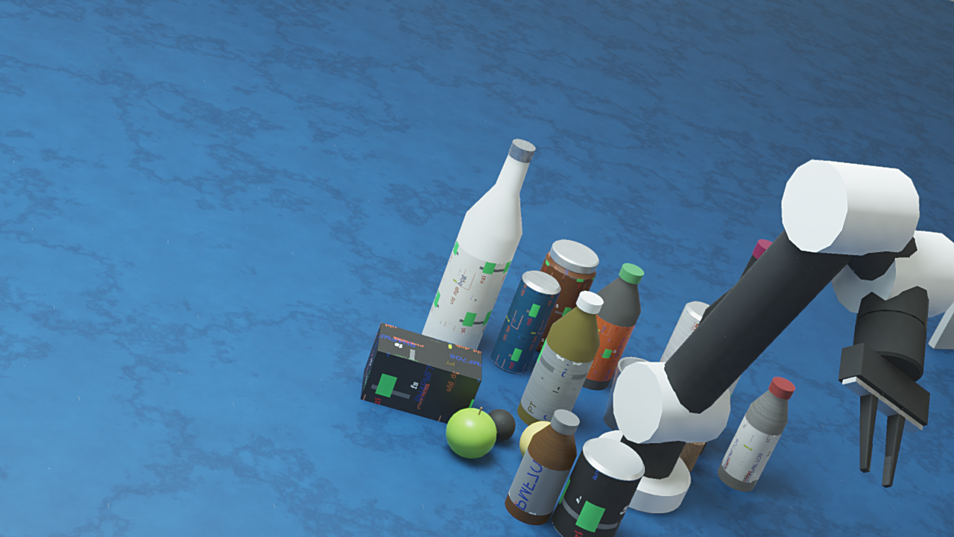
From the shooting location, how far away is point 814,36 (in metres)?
4.052

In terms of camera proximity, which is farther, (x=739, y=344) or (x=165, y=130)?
(x=165, y=130)

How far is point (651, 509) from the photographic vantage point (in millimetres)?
1810

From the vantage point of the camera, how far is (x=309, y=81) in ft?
8.629

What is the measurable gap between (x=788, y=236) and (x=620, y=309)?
1.400 feet

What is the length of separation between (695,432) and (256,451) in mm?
518

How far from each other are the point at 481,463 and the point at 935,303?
551 mm

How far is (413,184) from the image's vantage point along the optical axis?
2.405 m

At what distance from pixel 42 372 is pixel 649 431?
2.268 feet

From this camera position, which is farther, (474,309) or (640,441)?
(474,309)

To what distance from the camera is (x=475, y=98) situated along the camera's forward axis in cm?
282.2

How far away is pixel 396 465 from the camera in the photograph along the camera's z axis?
5.684ft

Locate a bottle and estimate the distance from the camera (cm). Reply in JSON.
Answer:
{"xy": [563, 362], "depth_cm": 185.0}

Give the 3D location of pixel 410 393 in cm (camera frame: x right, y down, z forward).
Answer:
(-8.0, 15.0, 182.0)

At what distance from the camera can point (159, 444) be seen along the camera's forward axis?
162.3cm

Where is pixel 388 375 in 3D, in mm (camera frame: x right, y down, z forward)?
(-106, 128, 1808)

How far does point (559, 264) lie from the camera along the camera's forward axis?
2012 millimetres

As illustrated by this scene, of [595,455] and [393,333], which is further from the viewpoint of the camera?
[393,333]
